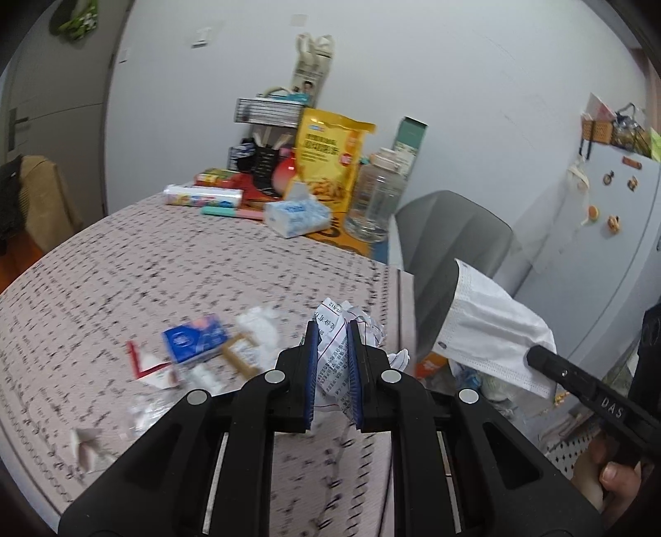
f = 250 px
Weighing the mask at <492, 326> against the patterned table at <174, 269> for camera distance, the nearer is the mask.
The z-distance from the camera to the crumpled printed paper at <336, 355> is 4.5 in.
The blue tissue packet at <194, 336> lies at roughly 9.8 in from the camera.
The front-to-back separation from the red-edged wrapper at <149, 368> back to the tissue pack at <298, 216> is 12.2 in.
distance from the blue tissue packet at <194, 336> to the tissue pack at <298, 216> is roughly 13.3 in
